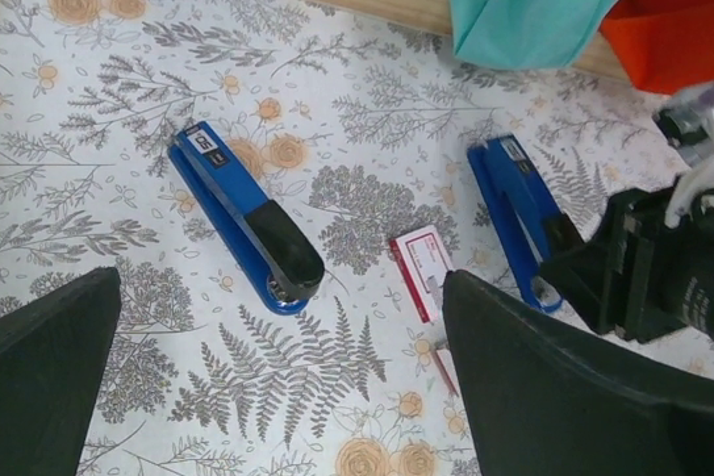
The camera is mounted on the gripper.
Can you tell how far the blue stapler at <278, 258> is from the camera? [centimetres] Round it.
36 centimetres
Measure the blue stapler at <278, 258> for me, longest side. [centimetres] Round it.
15 centimetres
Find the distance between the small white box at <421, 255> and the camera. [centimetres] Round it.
44 centimetres
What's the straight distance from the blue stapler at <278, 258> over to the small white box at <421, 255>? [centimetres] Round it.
13 centimetres
